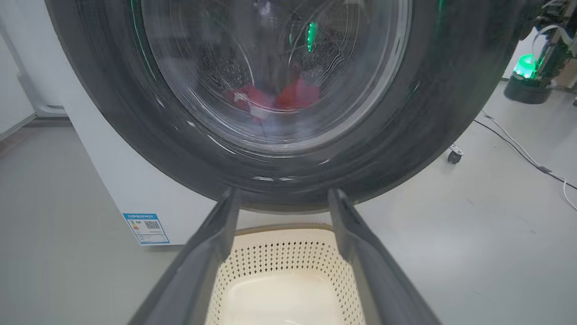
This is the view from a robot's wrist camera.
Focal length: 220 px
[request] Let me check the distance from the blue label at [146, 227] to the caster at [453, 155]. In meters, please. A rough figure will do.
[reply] They're about 1.12 m apart.
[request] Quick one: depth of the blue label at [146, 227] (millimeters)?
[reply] The depth is 439 mm.
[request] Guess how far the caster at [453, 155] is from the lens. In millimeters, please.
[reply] Somewhere near 936 mm.
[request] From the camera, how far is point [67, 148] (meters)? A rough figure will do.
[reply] Roughly 0.73 m.
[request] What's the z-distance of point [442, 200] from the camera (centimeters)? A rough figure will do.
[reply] The camera is 74 cm from point [442, 200].
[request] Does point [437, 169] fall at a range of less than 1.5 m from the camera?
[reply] Yep
